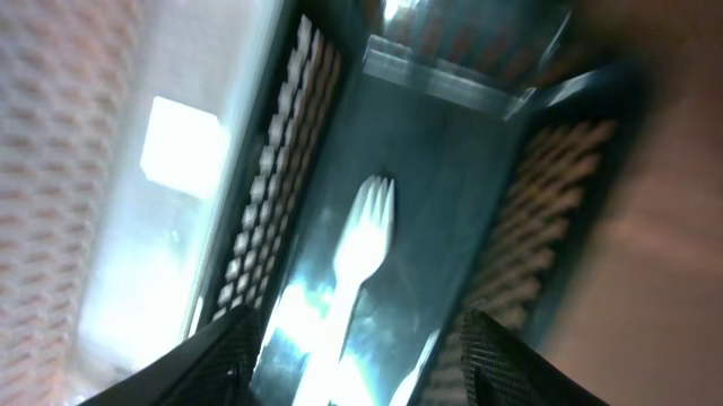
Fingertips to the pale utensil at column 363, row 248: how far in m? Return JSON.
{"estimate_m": 0.110}
